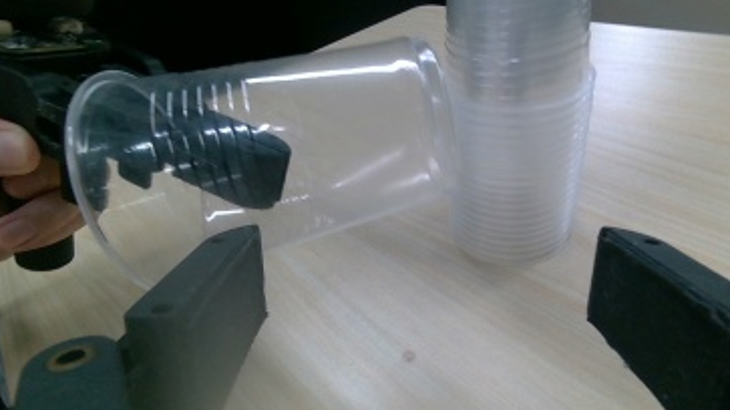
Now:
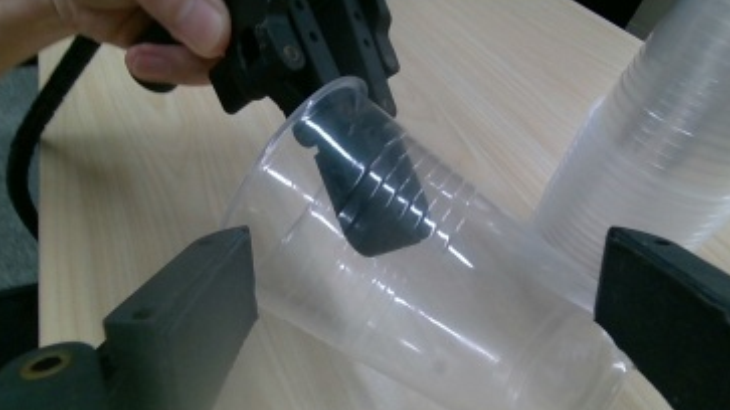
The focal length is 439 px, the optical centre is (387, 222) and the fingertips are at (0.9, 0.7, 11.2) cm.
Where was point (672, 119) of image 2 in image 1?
[496, 55]
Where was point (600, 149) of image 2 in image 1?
[461, 108]
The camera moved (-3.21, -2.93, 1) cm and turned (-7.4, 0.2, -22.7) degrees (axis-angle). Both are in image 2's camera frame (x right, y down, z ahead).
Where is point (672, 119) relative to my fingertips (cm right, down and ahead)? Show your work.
In image 1: (496, 55)
Lens distortion: small
With the camera's turn undone = (496, 55) rotated by (7.4, -0.2, 22.7) degrees = (570, 47)
Disparity in x = 570 - 672 = -102 px
Pixels from centre = 570 - 387 = 183 px
Depth = (focal length * move right - pixels from centre * move ahead) / disparity = (439 * (-3.21) - 183 * 1) / (-102) = (-1409.19 - 183) / (-102) = -1592.19 / (-102) = 15.6 cm
Right of the camera ~ 10.3 cm
Down from the camera ~ -3.7 cm
From the fingertips = (right, down, depth) - fingertips = (10.3, -3.7, 15.6) - (0.9, 0.7, 11.2) = (9.4, -4.4, 4.4) cm
Between the fingers? no
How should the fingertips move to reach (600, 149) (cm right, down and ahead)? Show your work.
In image 1: (461, 108)
Lens distortion: small
With the camera's turn undone = (461, 108) rotated by (7.4, -0.2, 22.7) degrees = (513, 86)
Disparity in x = 513 - 600 = -87 px
Pixels from centre = 513 - 387 = 126 px
Depth = (focal length * move right - pixels from centre * move ahead) / disparity = (439 * (-3.21) - 126 * 1) / (-87) = (-1409.19 - 126) / (-87) = -1535.19 / (-87) = 17.6 cm
Right of the camera = (x - centre x) * depth / focal length = (600 - 387) * 17.6 / 439 = 8.5 cm
Down from the camera = (y - centre y) * depth / focal length = (149 - 222) * 17.6 / 439 = -2.9 cm
From the fingertips = (right, down, depth) - fingertips = (8.5, -2.9, 17.6) - (0.9, 0.7, 11.2) = (7.6, -3.6, 6.4) cm
Between the fingers? no
